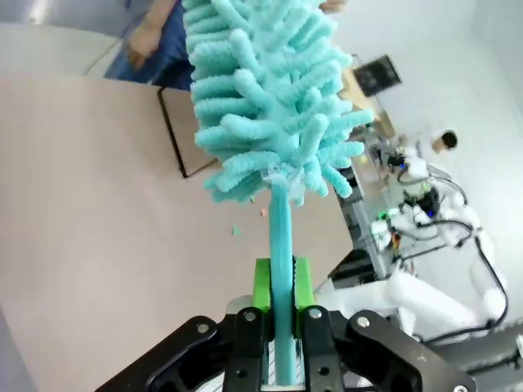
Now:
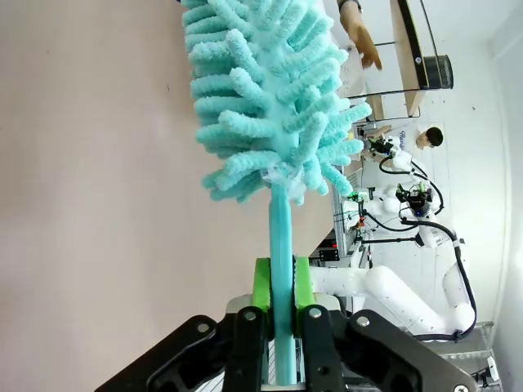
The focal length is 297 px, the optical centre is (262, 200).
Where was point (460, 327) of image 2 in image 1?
[492, 315]
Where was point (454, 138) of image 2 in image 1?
[470, 133]
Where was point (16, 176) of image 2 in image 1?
[41, 227]
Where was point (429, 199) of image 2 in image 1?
[436, 198]
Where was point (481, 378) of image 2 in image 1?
[513, 361]
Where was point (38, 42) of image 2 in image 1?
[43, 137]
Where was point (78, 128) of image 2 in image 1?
[81, 192]
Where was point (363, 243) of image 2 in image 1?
[403, 261]
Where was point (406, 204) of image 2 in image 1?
[418, 209]
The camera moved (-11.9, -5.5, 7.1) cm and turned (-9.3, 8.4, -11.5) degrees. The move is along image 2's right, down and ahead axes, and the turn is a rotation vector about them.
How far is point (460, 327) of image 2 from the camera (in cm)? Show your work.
Match in image 1: (492, 315)
Lens distortion: too large to triangulate
Depth ≈ 77.0 cm
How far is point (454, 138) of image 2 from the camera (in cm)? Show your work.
Match in image 1: (470, 133)
Lens distortion: too large to triangulate
Depth ≈ 294.5 cm
